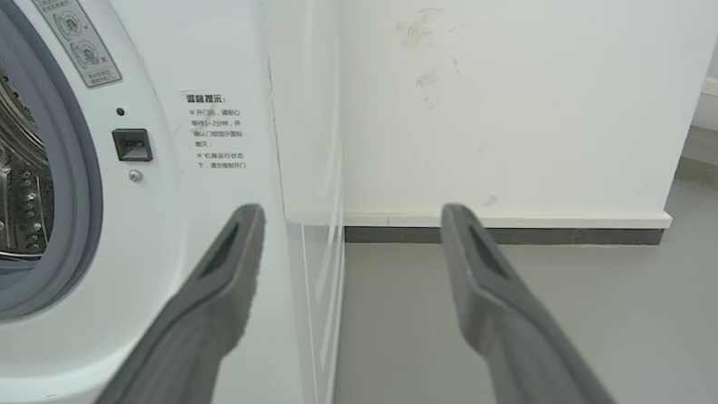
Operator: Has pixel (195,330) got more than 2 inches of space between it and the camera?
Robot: yep
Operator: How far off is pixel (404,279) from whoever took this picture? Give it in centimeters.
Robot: 91.3 centimeters
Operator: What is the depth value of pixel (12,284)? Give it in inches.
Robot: 14.8 inches
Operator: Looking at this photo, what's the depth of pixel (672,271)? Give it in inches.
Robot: 36.1 inches
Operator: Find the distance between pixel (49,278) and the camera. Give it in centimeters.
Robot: 35.5 centimeters
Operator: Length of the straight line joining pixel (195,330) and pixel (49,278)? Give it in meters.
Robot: 0.356 meters
